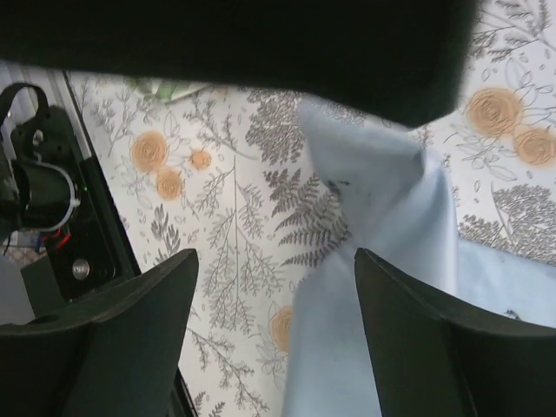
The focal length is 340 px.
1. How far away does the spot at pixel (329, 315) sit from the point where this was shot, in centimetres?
27.4cm
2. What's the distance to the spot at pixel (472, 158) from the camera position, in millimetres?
265mm
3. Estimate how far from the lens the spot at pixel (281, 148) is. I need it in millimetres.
301mm
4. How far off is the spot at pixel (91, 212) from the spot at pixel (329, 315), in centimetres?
25.0cm
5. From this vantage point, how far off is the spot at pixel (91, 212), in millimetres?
338mm
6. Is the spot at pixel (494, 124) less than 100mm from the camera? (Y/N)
N
